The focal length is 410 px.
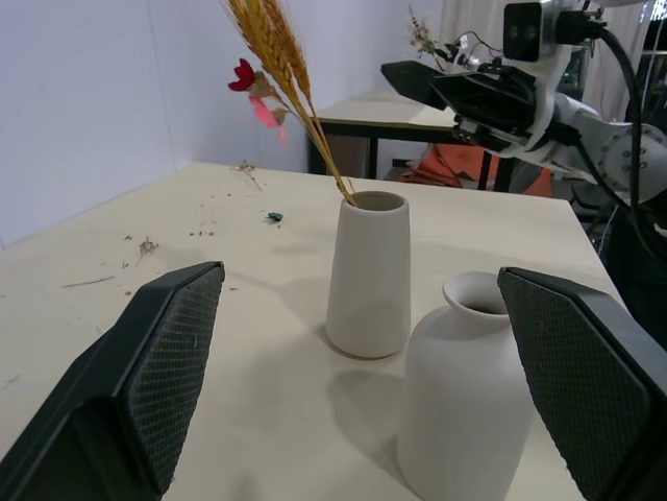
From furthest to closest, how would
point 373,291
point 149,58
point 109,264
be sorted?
point 149,58, point 109,264, point 373,291

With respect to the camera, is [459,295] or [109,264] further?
[109,264]

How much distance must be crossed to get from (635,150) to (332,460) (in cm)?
31.6

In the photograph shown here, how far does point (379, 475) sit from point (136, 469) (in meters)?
0.21

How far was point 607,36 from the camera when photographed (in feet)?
0.91

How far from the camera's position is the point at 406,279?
12.70 inches

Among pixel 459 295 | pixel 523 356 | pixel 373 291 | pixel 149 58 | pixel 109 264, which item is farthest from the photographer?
pixel 149 58

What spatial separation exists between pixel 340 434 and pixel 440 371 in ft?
0.34

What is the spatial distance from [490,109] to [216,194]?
0.52 m

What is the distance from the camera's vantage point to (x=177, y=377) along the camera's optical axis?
73 millimetres

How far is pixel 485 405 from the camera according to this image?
0.650 feet

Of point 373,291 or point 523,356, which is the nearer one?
point 523,356

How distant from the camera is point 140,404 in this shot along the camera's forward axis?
0.06 metres

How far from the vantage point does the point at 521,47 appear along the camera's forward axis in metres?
0.29

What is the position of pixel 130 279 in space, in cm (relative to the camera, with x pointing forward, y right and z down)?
(45.4, -22.4, 3.0)

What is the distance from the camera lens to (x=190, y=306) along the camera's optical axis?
0.08 m

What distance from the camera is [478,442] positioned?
0.680 feet

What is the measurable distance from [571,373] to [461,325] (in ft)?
0.45

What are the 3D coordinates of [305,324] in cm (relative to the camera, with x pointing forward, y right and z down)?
(37.8, -2.5, 6.6)

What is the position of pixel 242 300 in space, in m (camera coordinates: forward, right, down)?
(0.415, -0.092, 0.049)

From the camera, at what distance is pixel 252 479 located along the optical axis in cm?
24.3

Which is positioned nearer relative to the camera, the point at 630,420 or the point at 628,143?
the point at 630,420
